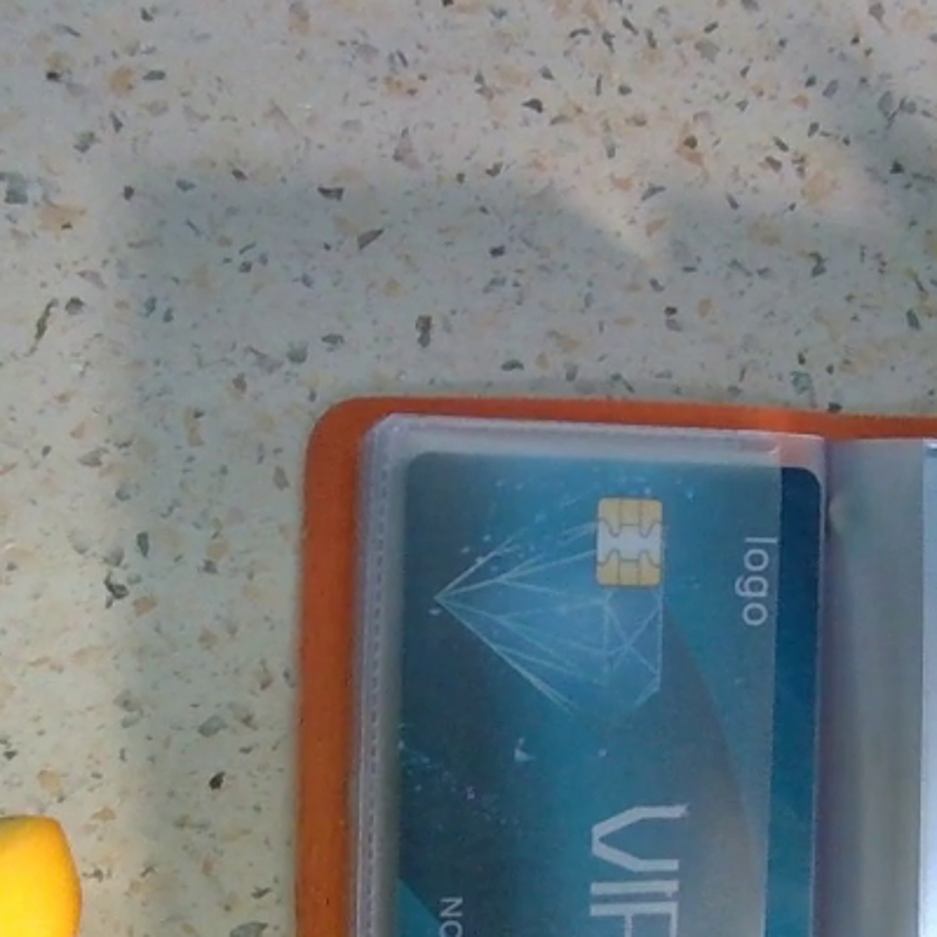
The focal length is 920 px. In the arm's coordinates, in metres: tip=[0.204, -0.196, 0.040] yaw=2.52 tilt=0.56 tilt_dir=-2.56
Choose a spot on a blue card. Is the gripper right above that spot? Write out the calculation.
Blue card: at (609, 639)
Where the gripper would land: (489, 824)
Error right in the picture: about 0.015 m
Error up in the picture: about 0.022 m
Picture right, in the arm's axes = (cos(yaw), sin(yaw)) = (cos(2.52), sin(2.52)) = (-0.813, 0.582)
Picture up, in the arm's axes = (-sin(yaw), cos(yaw)) = (-0.582, -0.813)
Move = error right * picture right + error up * picture up = 0.015 * (-0.813, 0.582) + 0.022 * (-0.582, -0.813) = (-0.025, -0.009) m
Goal = tip + move = (0.204, -0.196) + (-0.025, -0.009) = (0.179, -0.205) m
Length of the move = sqrt((-0.025)^2 + (-0.009)^2) = 0.027 m
Lined up (within 0.02 m)? 0.027 >= 0.02, so no
